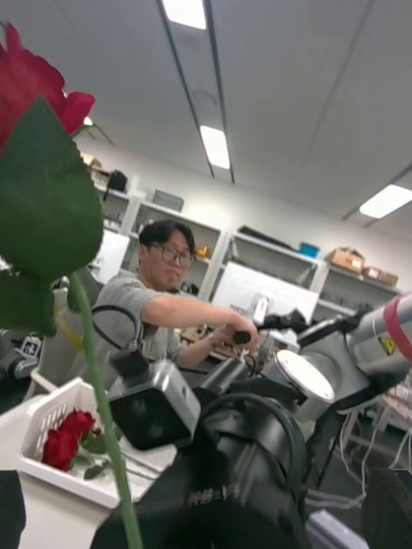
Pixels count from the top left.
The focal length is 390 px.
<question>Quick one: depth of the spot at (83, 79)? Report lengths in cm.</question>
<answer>451.2</answer>
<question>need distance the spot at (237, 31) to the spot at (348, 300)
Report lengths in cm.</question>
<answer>396.3</answer>
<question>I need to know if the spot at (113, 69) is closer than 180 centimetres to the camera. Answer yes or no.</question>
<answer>no</answer>
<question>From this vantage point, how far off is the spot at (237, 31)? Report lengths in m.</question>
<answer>2.917</answer>
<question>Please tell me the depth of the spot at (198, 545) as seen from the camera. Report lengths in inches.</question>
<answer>7.0</answer>
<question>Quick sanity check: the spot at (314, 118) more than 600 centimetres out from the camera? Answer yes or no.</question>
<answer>no</answer>
